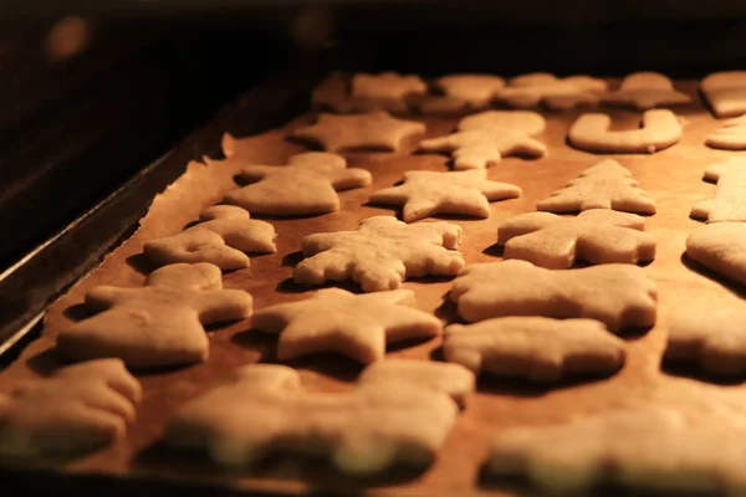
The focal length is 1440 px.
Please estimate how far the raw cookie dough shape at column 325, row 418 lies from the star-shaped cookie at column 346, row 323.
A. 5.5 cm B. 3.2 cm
A.
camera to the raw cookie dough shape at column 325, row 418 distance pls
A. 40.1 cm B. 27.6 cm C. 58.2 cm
A.
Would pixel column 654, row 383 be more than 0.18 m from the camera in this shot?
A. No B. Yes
B.
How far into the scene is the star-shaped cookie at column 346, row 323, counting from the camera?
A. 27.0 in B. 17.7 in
B.
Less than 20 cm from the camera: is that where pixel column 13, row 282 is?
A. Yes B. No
B.
